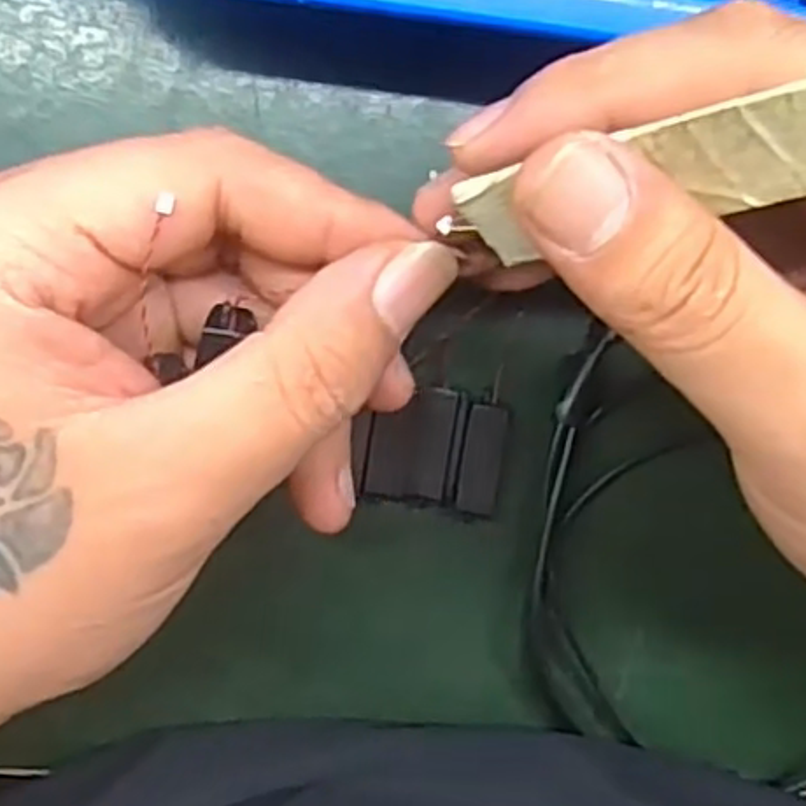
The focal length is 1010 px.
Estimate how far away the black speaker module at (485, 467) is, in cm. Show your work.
Endpoints: (490, 402), (471, 516)
Physical size ≈ 2.8 cm
Size in the image = √((490 - 471)² + (516 - 402)²) = 116 px
Depth = focal length × physical size / size in the image = 1010 × 2.8 / 116 = 24.4 cm
